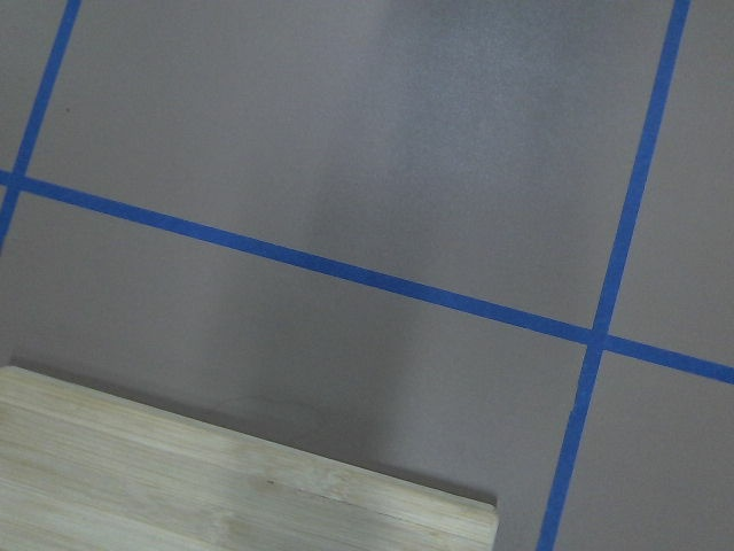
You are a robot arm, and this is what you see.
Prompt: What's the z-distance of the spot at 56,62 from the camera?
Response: 14.4 inches

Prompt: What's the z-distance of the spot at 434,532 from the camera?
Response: 12.3 inches

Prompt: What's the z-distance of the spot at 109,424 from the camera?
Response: 12.9 inches

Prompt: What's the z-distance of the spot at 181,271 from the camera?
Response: 13.8 inches

